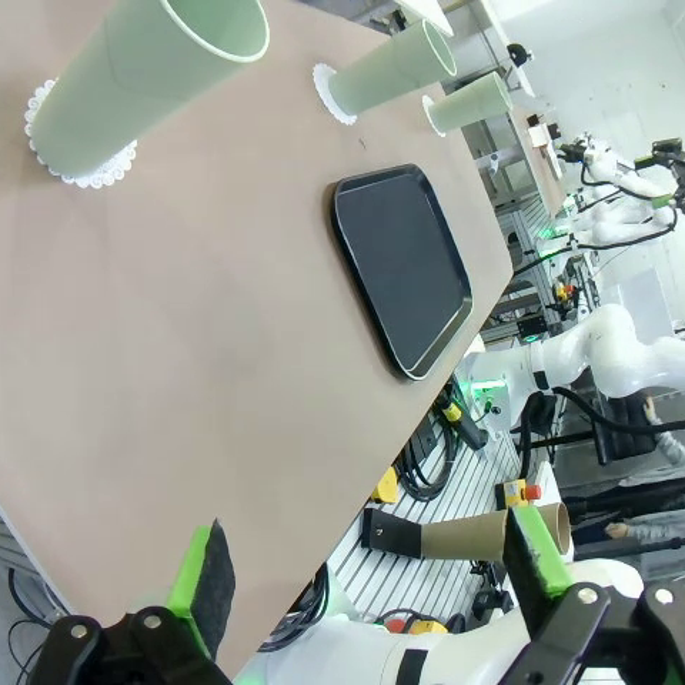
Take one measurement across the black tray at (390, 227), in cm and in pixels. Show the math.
Real size ≈ 26.2 cm
Edges: (369, 174), (441, 351)
Size in the image = √((441 - 369)² + (351 - 174)²) = 191 px
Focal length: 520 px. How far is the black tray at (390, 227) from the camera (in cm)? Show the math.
Depth = focal length · real size / size in the image = 520 · 26.2 / 191 = 71.3 cm
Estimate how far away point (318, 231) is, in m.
0.545
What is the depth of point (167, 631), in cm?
8.7
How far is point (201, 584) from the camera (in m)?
0.106
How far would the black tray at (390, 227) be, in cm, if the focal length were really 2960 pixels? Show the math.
Depth = focal length · real size / size in the image = 2960 · 26.2 / 191 = 406.0 cm
